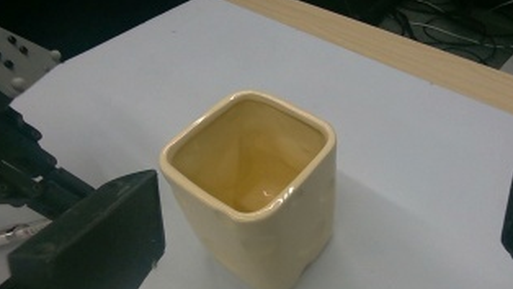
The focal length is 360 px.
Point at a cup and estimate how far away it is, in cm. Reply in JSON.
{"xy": [247, 164], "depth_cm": 26.7}
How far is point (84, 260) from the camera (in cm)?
6.1
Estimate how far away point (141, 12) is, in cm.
86.0
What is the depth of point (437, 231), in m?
0.277
